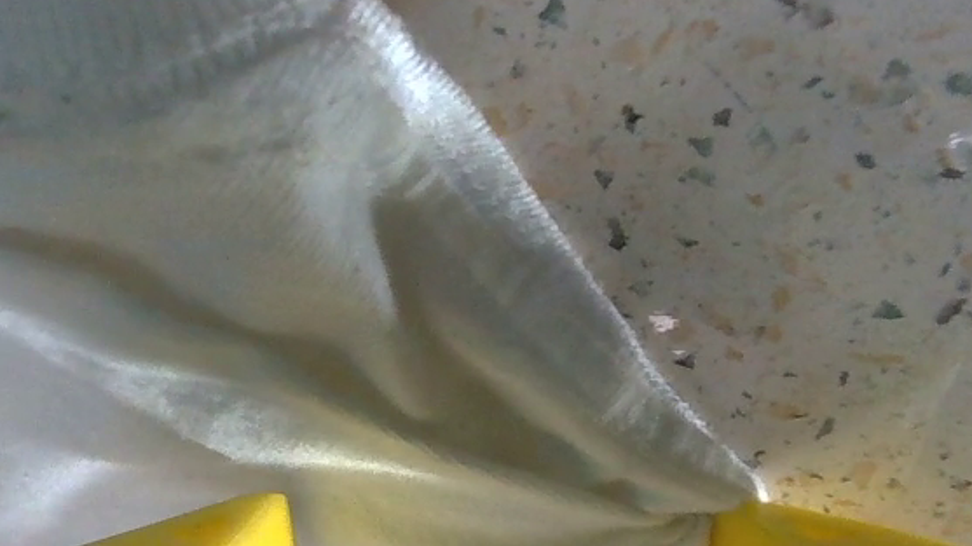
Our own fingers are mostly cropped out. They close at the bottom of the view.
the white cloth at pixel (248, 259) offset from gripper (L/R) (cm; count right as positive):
-3.0
